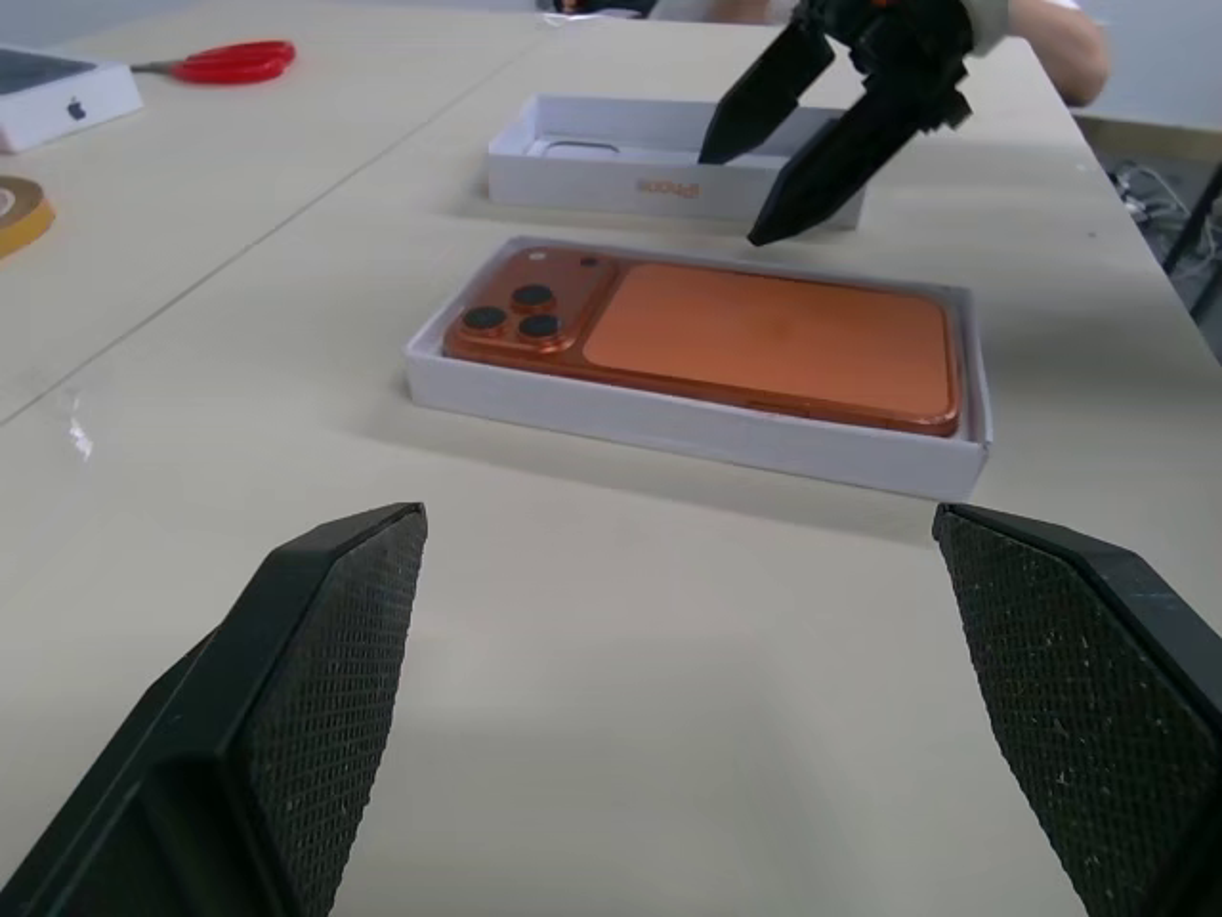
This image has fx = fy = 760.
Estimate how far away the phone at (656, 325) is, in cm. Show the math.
Physical span ≈ 15.6 cm
Edge pixels: (469, 299), (957, 369)
Span in pixels = √((957 − 469)² + (369 − 299)²) = 493 px
Distance = focal length × physical span / span in pixels = 760 × 15.6 / 493 = 24.0 cm
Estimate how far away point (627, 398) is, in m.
0.221
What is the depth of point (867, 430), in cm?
20.7
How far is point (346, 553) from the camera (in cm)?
7.7
